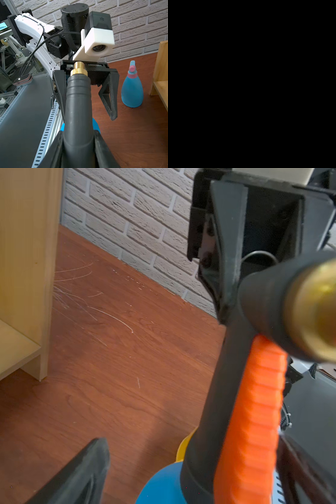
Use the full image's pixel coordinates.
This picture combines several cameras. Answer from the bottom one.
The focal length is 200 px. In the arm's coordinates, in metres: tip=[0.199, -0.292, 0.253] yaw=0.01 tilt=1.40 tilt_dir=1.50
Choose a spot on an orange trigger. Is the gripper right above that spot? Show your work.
Orange trigger: at (253, 408)
Where the gripper would land: (193, 443)
Gap right in the picture ≈ 0.008 m
Gap up in the picture ≈ -0.003 m
Picture right, in the arm's axes = (cos(yaw), sin(yaw)) = (cos(0.01), sin(0.01)) = (1.000, 0.010)
Picture up, in the arm's axes = (-sin(yaw), cos(yaw)) = (-0.010, 1.000)
Move = gap right × picture right + gap up × picture up = 0.008 × (1.000, 0.010) + (-0.003) × (-0.010, 1.000) = (0.008, -0.003) m
Goal = tip + move = (0.199, -0.292) + (0.008, -0.003) = (0.207, -0.295) m
Distance to move = √(0.008² + (-0.003)²) = 0.009 m
Lined up (within 0.02 m)? 0.009 < 0.02, so yes
